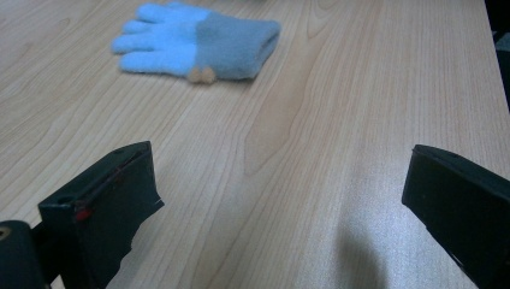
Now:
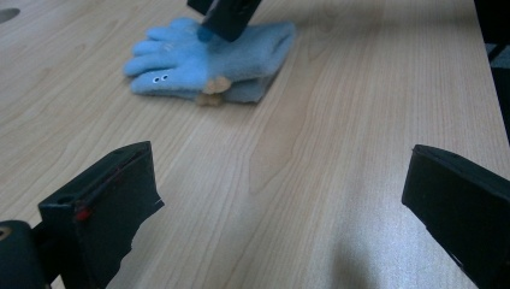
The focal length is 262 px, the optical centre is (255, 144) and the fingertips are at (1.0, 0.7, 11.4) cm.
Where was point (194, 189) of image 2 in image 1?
[186, 171]
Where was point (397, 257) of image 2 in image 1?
[397, 240]
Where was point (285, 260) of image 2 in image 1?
[281, 243]
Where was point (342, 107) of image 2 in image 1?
[341, 87]
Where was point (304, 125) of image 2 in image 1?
[303, 105]
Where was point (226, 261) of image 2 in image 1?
[220, 245]
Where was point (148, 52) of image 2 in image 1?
[137, 31]
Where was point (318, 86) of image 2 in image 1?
[317, 64]
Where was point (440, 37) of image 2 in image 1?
[445, 17]
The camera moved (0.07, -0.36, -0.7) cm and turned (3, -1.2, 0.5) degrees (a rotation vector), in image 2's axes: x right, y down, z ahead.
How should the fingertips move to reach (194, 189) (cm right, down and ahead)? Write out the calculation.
In image 1: (186, 171)
Lens distortion: small
Corrected for the turn = (186, 171) rotated by (-3, 1.2, -0.5) degrees = (192, 185)
Disparity in y = 185 − 189 = -4 px, too small to triangulate
Depth by eye ≈ 14.5 cm
Right of the camera = (x − centre x) × depth / focal length = (194 − 255) × 14.5 / 262 = -3.4 cm
Down from the camera = (y − centre y) × depth / focal length = (189 − 144) × 14.5 / 262 = 2.5 cm
From the fingertips = (right, down, depth) − fingertips = (-3.4, 2.5, 14.5) − (1.0, 0.7, 11.4) = (-4.4, 1.8, 3.1) cm
Would the fingertips close on that exact spot? no
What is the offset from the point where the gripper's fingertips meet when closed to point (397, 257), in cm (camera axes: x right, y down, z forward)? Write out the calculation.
In image 1: (397, 240)
Lens distortion: small
Corrected for the turn = (397, 240) rotated by (-3, 1.2, -0.5) degrees = (408, 256)
Disparity in x = 408 − 397 = 11 px
Pixels from centre = 408 − 255 = 153 px
Depth = (focal length × move right − pixels from centre × move ahead) / disparity = (262 × 0.07 − 153 × (-0.7)) / 11 = (18.34 − (-107.1)) / 11 = 125.44 / 11 = 11.4 cm
Right of the camera = (x − centre x) × depth / focal length = (397 − 255) × 11.4 / 262 = 6.2 cm
Down from the camera = (y − centre y) × depth / focal length = (257 − 144) × 11.4 / 262 = 4.9 cm
From the fingertips = (right, down, depth) − fingertips = (6.2, 4.9, 11.4) − (1.0, 0.7, 11.4) = (5.2, 4.2, 0.0) cm
Would the fingertips close on that exact spot? no
